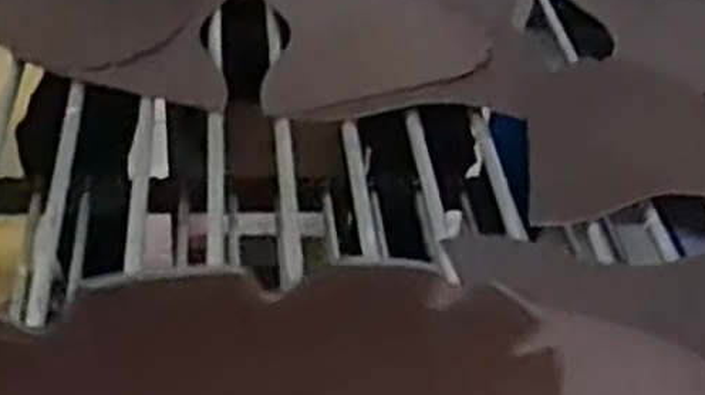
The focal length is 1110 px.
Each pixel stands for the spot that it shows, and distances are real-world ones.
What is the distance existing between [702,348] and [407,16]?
462 mm

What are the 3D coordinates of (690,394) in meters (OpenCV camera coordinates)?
(0.205, 0.119, 0.674)

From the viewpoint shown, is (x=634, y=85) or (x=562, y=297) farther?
(x=634, y=85)

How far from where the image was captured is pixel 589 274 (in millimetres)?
751

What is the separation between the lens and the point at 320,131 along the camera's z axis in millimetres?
921

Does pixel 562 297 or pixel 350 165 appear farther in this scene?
pixel 350 165

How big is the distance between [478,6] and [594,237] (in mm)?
340

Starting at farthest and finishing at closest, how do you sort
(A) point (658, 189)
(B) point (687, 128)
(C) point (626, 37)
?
1. (C) point (626, 37)
2. (B) point (687, 128)
3. (A) point (658, 189)

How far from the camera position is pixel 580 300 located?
2.437ft

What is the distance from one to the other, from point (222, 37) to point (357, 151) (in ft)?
0.685

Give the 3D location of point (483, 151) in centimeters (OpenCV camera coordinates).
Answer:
(10.8, -3.8, 90.5)

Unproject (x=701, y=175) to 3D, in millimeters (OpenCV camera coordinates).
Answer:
(287, -18, 908)

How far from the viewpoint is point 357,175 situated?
2.932 ft

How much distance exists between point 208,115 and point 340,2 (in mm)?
223

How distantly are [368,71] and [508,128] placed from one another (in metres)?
0.134

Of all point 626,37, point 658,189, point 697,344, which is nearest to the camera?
point 697,344

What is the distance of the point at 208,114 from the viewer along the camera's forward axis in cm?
91.7

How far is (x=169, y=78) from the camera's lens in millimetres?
948

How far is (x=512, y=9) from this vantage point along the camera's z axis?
3.537 ft

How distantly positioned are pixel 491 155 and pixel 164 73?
11.48 inches

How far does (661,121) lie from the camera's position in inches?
37.88

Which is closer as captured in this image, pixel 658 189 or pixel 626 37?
pixel 658 189

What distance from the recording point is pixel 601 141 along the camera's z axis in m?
0.942
